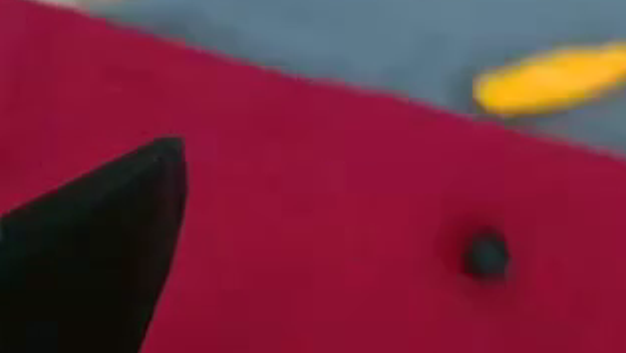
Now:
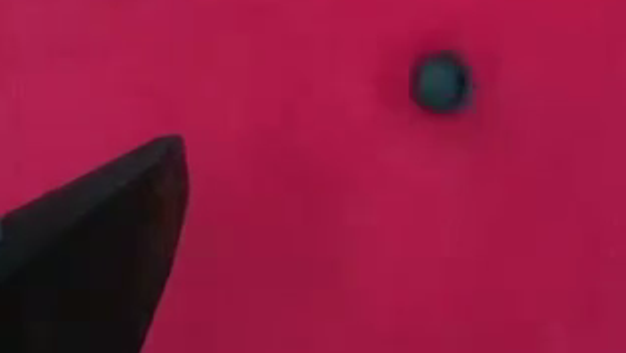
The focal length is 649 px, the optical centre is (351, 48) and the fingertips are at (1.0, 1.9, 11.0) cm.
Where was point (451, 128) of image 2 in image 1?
[490, 292]
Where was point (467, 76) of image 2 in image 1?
[508, 254]
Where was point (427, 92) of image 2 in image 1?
[477, 260]
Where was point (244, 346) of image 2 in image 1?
out of view
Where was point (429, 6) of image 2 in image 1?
[483, 194]
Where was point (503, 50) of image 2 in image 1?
[538, 240]
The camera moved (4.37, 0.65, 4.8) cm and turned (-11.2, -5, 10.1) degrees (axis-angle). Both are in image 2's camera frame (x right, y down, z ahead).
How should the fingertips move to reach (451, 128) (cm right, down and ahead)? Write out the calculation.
In image 1: (490, 292)
Lens distortion: small
With the camera's turn undone = (490, 292) rotated by (11.2, 5, -10.1) degrees = (571, 128)
Shift in x = 571 - 451 = 120 px
Pixels from centre = 571 - 351 = 220 px
Depth = (focal length · move right - pixels from centre · move ahead) / shift = (649 · 4.37 - 220 · 4.8) / 120 = (2836.13 - 1056) / 120 = 1780.13 / 120 = 14.8 cm
Right of the camera = (x - centre x) · depth / focal length = (451 - 351) · 14.8 / 649 = 2.3 cm
Down from the camera = (y - centre y) · depth / focal length = (128 - 48) · 14.8 / 649 = 1.8 cm
Offset = (right, down, depth) - fingertips = (2.3, 1.8, 14.8) - (1.0, 1.9, 11.0) = (1.3, -0.1, 3.8) cm
Between the fingers? no
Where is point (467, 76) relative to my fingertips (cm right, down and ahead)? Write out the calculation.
In image 1: (508, 254)
Lens distortion: small
With the camera's turn undone = (508, 254) rotated by (11.2, 5, -10.1) degrees = (585, 90)
Shift in x = 585 - 467 = 118 px
Pixels from centre = 585 - 351 = 234 px
Depth = (focal length · move right - pixels from centre · move ahead) / shift = (649 · 4.37 - 234 · 4.8) / 118 = (2836.13 - 1123.2) / 118 = 1712.93 / 118 = 14.5 cm
Right of the camera = (x - centre x) · depth / focal length = (467 - 351) · 14.5 / 649 = 2.6 cm
Down from the camera = (y - centre y) · depth / focal length = (76 - 48) · 14.5 / 649 = 0.6 cm
Offset = (right, down, depth) - fingertips = (2.6, 0.6, 14.5) - (1.0, 1.9, 11.0) = (1.6, -1.3, 3.5) cm
Between the fingers? no
